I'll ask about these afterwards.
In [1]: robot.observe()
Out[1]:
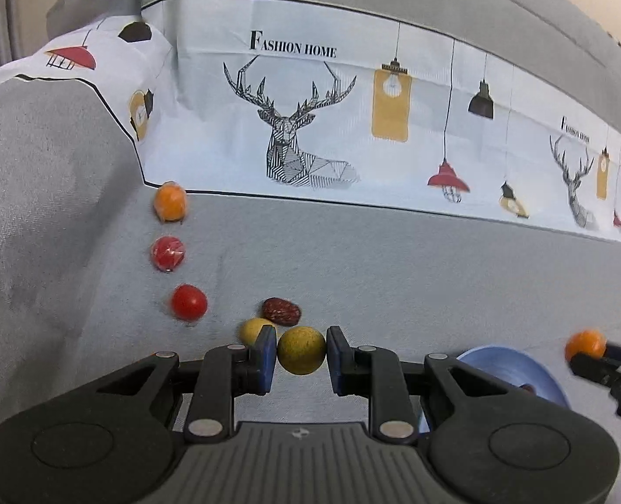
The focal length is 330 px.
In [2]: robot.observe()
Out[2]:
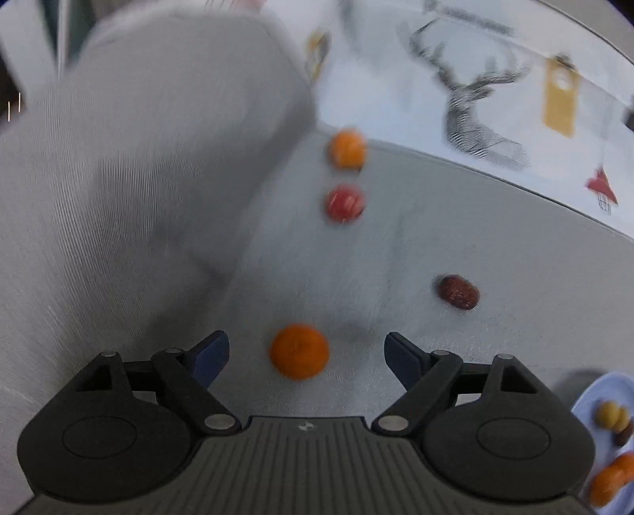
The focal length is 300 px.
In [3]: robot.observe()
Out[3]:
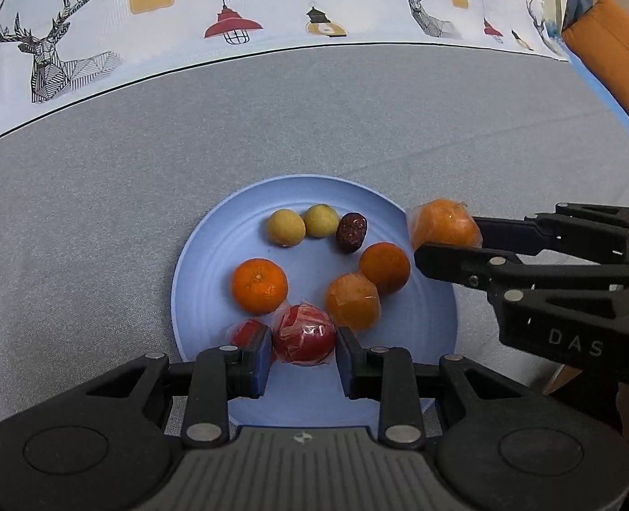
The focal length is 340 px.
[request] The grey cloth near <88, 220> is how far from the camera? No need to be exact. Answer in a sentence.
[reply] In camera coordinates, the grey cloth near <88, 220> has a depth of 23 centimeters.
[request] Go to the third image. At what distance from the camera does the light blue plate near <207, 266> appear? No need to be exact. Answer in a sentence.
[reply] Seen from the camera, the light blue plate near <207, 266> lies at a depth of 23 centimeters.
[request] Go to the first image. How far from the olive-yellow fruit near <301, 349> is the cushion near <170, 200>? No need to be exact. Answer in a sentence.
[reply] A string stretched from the cushion near <170, 200> to the olive-yellow fruit near <301, 349> would measure 24 centimeters.
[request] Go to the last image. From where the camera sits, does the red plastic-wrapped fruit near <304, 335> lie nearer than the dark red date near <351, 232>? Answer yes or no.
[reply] Yes
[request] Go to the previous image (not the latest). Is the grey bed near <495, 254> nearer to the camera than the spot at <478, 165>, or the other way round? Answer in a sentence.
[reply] Of the two, the spot at <478, 165> and the grey bed near <495, 254>, the one nearest the camera is the grey bed near <495, 254>.
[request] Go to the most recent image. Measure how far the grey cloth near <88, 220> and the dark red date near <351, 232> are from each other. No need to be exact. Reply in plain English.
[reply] Straight-line distance, the grey cloth near <88, 220> to the dark red date near <351, 232>: 21 centimeters.
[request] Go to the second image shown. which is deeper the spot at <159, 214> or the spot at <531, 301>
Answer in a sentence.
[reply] Comparing the spot at <159, 214> with the spot at <531, 301>, the object at greater depth is the spot at <531, 301>.
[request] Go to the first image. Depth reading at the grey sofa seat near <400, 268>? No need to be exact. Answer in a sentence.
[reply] The grey sofa seat near <400, 268> lies at roughly 35 centimeters from the camera.
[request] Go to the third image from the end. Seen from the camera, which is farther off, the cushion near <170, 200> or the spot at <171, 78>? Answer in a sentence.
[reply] Of the cushion near <170, 200> and the spot at <171, 78>, the one with the larger depth is the spot at <171, 78>.
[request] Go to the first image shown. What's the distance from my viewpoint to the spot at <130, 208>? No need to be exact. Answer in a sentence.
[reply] The distance from the camera to the spot at <130, 208> is 31 centimeters.
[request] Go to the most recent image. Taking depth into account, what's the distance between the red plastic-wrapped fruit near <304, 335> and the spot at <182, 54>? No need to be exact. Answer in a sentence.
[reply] Taking depth into account, the red plastic-wrapped fruit near <304, 335> and the spot at <182, 54> are 37 centimeters apart.
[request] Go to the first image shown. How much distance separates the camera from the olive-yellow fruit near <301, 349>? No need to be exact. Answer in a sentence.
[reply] The olive-yellow fruit near <301, 349> is at a depth of 14 centimeters.
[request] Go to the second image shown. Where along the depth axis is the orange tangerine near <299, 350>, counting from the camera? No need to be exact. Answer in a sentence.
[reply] The distance from the camera to the orange tangerine near <299, 350> is 18 centimeters.
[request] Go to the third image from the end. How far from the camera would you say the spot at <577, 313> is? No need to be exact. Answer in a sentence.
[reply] The range from the camera to the spot at <577, 313> is 35 centimeters.
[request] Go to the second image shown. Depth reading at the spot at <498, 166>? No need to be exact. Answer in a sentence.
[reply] Seen from the camera, the spot at <498, 166> lies at a depth of 29 centimeters.
